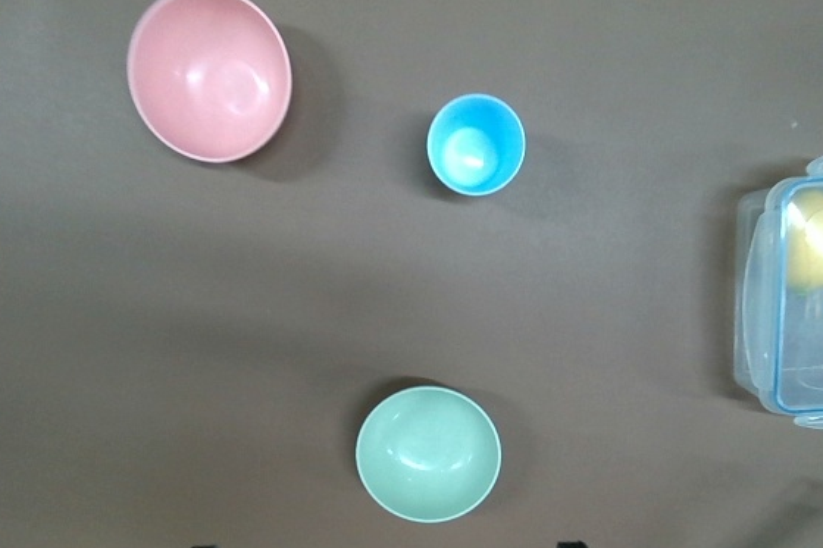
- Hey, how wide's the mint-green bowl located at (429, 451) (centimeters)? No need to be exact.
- 14 centimeters
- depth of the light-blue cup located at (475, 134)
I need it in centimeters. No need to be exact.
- 51 centimeters
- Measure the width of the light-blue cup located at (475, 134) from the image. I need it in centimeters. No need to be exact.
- 8 centimeters
